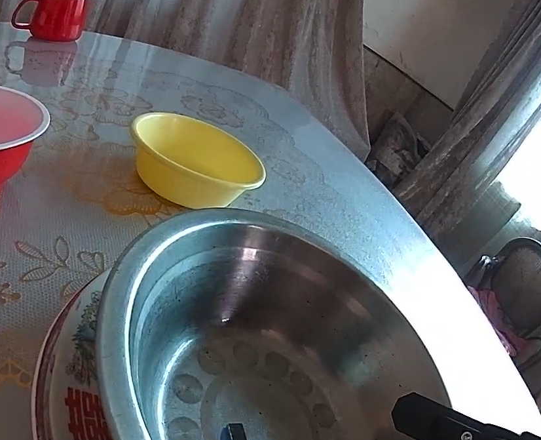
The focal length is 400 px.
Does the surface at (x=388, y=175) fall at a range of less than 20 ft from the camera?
yes
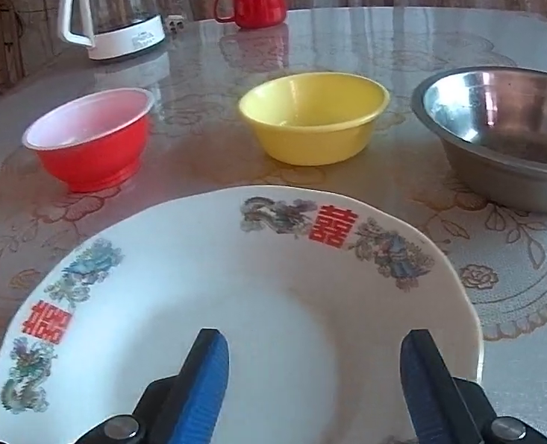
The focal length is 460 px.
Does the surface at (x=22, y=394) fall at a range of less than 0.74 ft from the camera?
yes
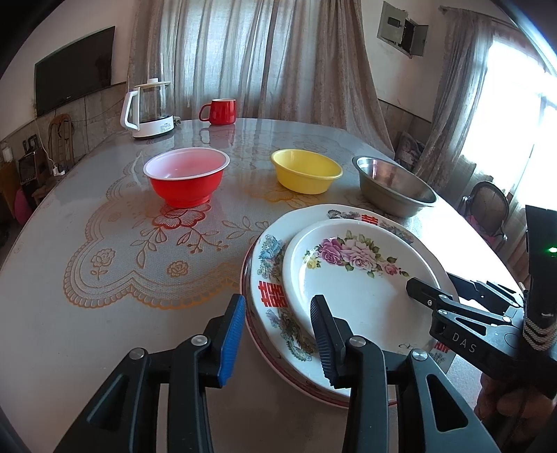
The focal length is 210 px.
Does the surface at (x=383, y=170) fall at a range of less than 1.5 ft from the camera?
yes
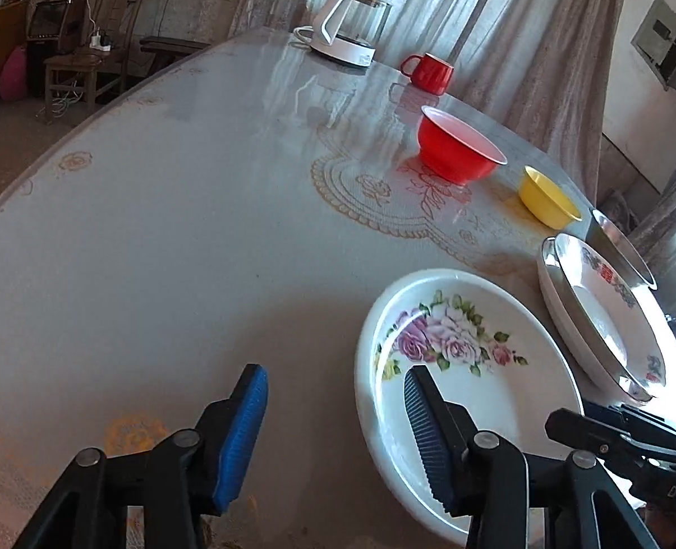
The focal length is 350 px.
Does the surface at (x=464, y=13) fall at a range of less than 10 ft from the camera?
yes
